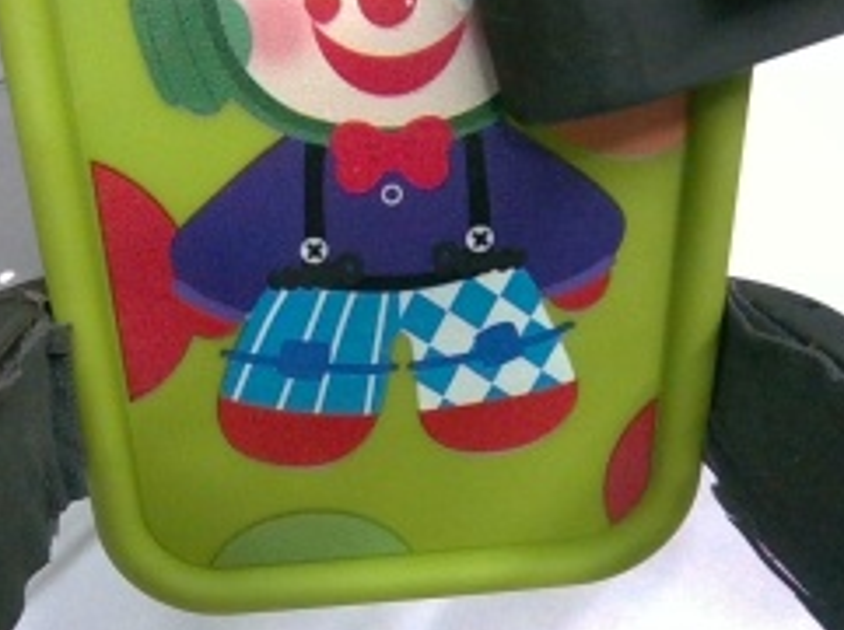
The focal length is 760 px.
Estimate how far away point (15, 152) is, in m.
0.281
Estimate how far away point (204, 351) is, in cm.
8.6
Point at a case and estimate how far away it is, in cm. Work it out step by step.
Pixel: (386, 285)
Edges: (43, 243), (726, 243)
Span in the image = 726 - 43 = 683 px
Physical span ≈ 7.2 cm
Distance = focal length · physical span / span in the image = 760 · 7.2 / 683 = 8.0 cm
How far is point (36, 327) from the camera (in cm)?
8.2
